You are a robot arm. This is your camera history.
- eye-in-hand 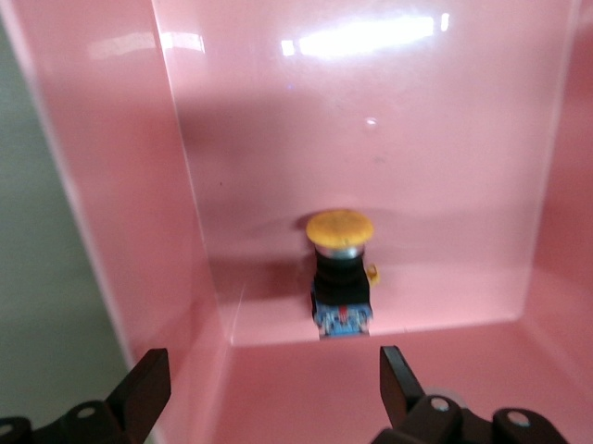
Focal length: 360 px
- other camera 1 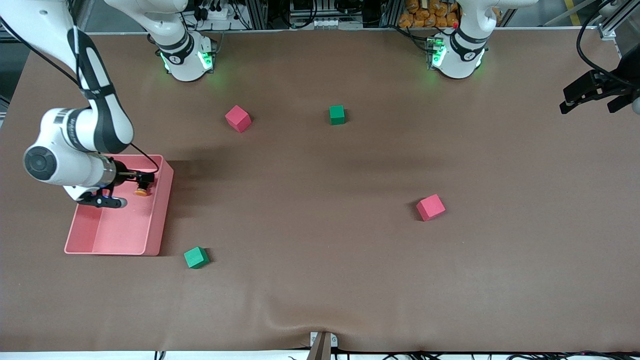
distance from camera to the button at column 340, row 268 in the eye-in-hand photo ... 20.6 centimeters
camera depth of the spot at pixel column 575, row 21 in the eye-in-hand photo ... 18.2 centimeters
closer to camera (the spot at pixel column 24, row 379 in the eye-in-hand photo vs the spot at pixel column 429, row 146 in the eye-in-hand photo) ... the spot at pixel column 429, row 146 in the eye-in-hand photo
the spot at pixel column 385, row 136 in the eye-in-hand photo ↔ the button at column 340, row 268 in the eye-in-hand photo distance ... 8.0 centimeters
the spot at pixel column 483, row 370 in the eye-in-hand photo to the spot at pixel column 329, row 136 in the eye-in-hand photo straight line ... 17.4 centimeters
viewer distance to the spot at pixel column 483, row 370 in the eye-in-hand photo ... 22.3 centimeters
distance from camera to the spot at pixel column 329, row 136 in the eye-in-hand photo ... 20.4 centimeters
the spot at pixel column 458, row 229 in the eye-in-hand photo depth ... 22.9 centimeters
